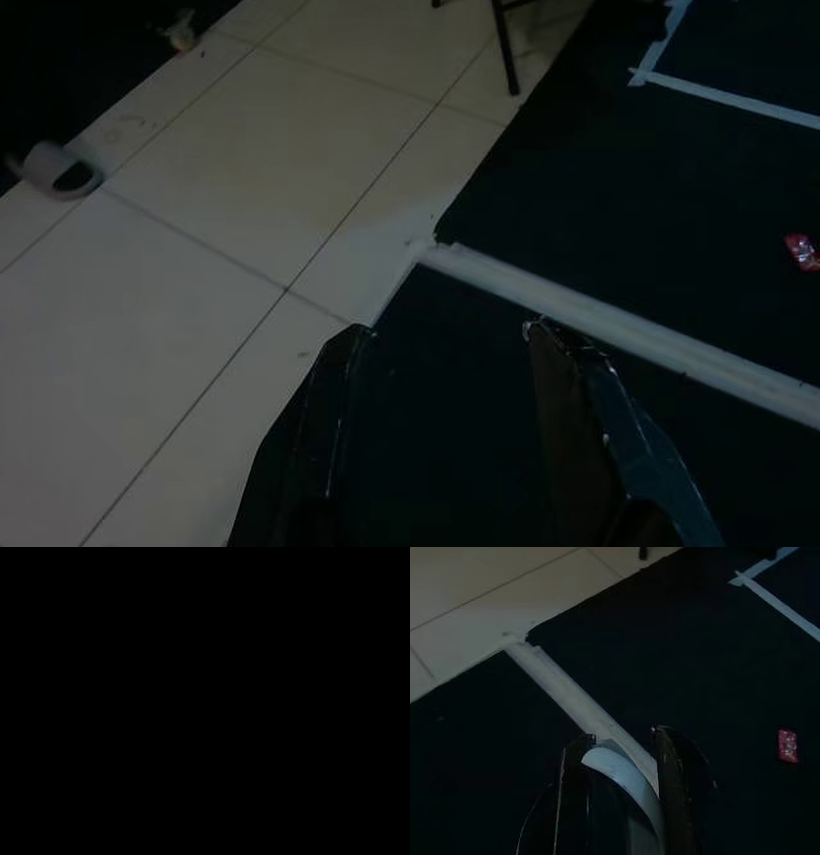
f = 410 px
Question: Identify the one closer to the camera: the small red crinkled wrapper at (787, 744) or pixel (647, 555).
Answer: The small red crinkled wrapper at (787, 744)

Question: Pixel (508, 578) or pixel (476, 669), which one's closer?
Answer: Pixel (476, 669)

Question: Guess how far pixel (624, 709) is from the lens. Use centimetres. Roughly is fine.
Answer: 86 cm

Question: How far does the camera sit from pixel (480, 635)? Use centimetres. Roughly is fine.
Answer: 93 cm

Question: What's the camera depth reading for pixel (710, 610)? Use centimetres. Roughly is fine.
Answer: 103 cm

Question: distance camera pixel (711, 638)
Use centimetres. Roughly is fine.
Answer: 98 cm

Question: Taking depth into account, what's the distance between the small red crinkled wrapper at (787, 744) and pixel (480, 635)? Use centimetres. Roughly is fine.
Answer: 70 cm

